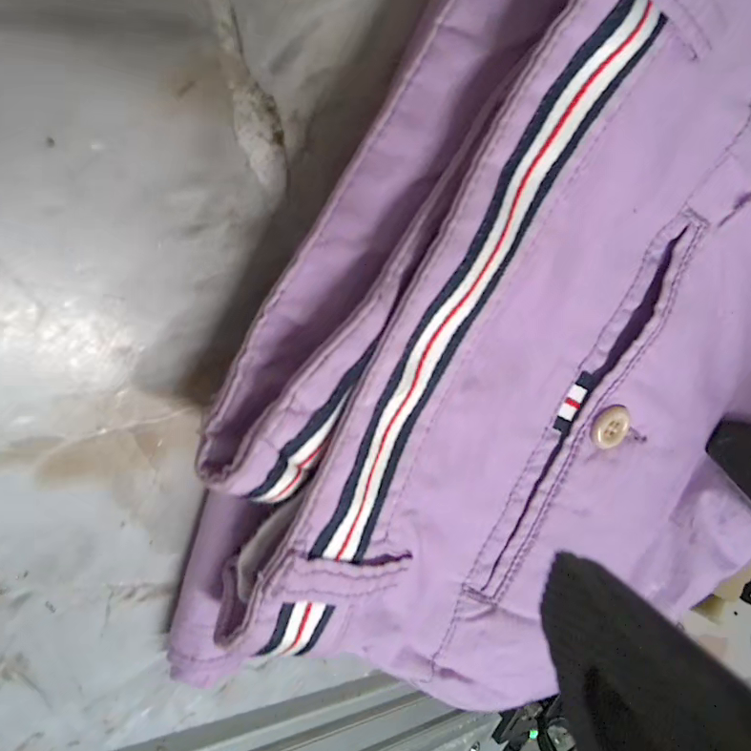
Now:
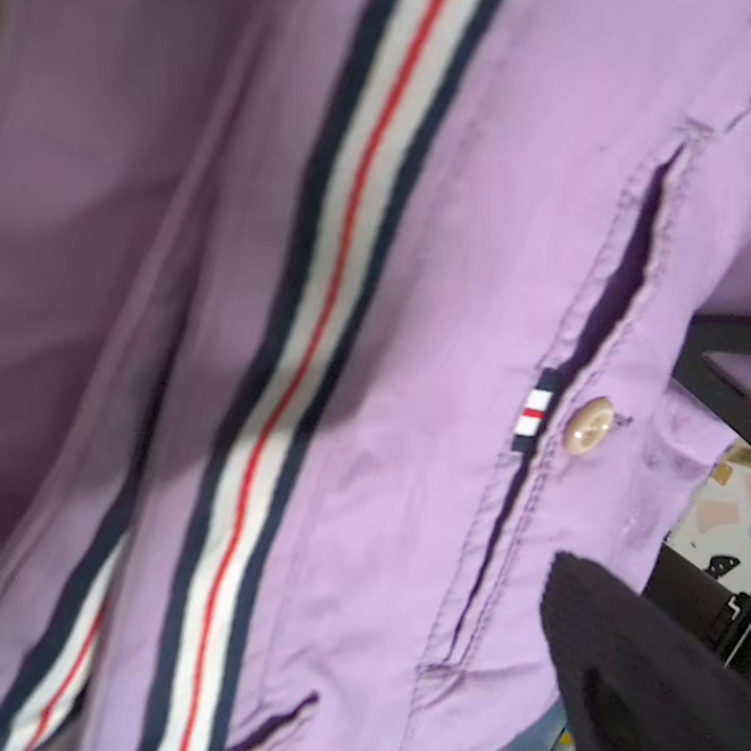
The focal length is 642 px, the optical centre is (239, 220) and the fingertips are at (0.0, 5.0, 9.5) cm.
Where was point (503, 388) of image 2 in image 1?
[555, 374]
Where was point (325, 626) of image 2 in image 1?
[426, 500]
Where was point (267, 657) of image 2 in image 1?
[397, 499]
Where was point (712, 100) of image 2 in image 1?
[706, 199]
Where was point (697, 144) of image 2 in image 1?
[697, 230]
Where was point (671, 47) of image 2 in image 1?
[676, 154]
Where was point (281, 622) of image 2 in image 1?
[410, 477]
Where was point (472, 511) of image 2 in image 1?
[520, 467]
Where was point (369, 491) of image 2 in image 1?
[472, 404]
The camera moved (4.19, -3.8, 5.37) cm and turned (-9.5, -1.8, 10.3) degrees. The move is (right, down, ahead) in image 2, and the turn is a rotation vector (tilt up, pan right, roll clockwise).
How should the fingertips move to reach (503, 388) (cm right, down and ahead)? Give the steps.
Same point in image 1: (555, 374)
Lens distortion: small
With the camera's turn undone = (555, 374) rotated by (9.5, 1.8, -10.3) degrees = (587, 207)
Shift in y = 207 - 388 = -181 px
Pixels from centre = 207 - 220 = -13 px
Depth = (focal length × move down - pixels from centre × move ahead) / shift = (642 × (-3.8) - (-13) × 5.37) / (-181) = (-2439.6 - (-69.81)) / (-181) = -2369.79 / (-181) = 13.1 cm
Right of the camera ≈ 5.4 cm
Down from the camera ≈ 3.2 cm
Offset = (right, down, depth) - fingertips = (5.4, 3.2, 13.1) - (0.0, 5.0, 9.5) = (5.4, -1.8, 3.6) cm
If I closed now, would that point be between the fingertips? no
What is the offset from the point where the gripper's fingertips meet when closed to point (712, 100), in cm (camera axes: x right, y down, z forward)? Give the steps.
Same point in image 1: (706, 199)
Lens distortion: small
With the camera's turn undone = (706, 199) rotated by (9.5, 1.8, -10.3) degrees = (731, -1)
Shift in y = -1 - 100 = -101 px
Pixels from centre = -1 - 220 = -221 px
Depth = (focal length × move down - pixels from centre × move ahead) / shift = (642 × (-3.8) - (-221) × 5.37) / (-101) = (-2439.6 - (-1186.77)) / (-101) = -1252.83 / (-101) = 12.4 cm
Right of the camera = (x - centre x) × depth / focal length = (712 - 239) × 12.4 / 642 = 9.1 cm
Down from the camera = (y - centre y) × depth / focal length = (100 - 220) × 12.4 / 642 = -2.3 cm
Offset = (right, down, depth) - fingertips = (9.1, -2.3, 12.4) - (0.0, 5.0, 9.5) = (9.1, -7.3, 2.9) cm
If I closed now, would that point be between the fingertips? no
